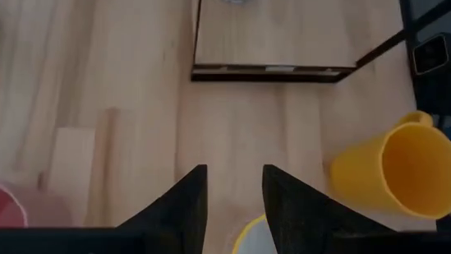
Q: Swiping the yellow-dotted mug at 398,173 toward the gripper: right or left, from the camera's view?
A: Left.
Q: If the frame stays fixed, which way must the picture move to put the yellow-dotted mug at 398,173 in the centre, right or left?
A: Left.
